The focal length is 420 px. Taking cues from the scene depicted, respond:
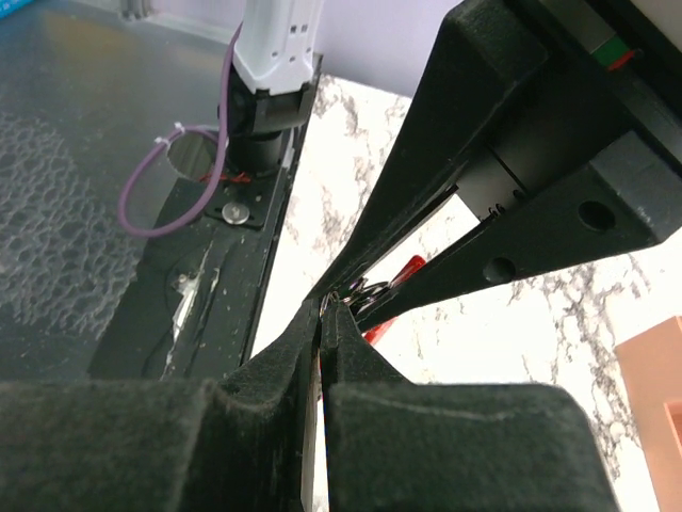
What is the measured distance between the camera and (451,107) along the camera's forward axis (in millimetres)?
98

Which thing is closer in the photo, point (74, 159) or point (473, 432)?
point (473, 432)

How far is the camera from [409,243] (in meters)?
0.520

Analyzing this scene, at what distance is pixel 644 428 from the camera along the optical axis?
44.1 cm

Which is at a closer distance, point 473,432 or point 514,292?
point 473,432

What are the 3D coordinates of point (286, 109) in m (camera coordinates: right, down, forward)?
(-0.058, -0.151, 0.425)

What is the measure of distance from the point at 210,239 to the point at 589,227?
0.416m

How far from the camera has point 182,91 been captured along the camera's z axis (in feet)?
1.891

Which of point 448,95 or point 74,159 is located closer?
point 448,95

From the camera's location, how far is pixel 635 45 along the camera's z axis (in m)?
0.082

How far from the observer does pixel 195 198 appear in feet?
1.573

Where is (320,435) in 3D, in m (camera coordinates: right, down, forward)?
(-0.003, 0.020, 0.047)

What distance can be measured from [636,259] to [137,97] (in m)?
0.733

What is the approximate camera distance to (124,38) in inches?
24.03

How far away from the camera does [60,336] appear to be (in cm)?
36.6

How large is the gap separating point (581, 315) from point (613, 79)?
0.515 meters

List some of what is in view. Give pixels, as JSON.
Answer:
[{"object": "keyring", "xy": [403, 277]}]

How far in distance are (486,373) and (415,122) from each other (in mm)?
394
